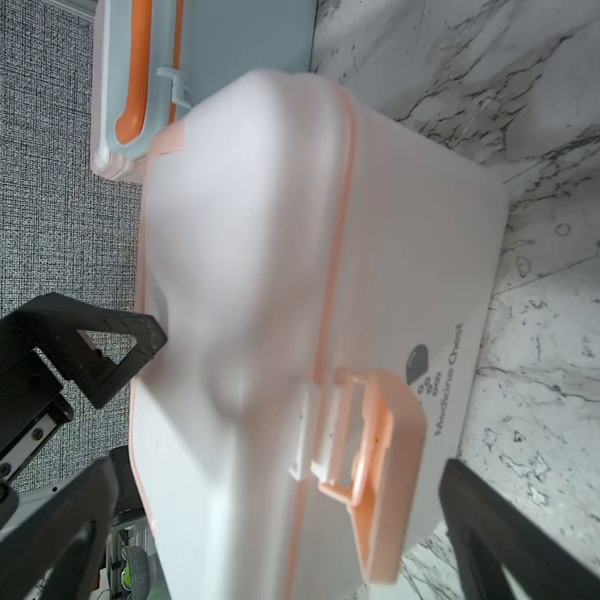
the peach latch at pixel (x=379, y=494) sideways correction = 2.7 centimeters right
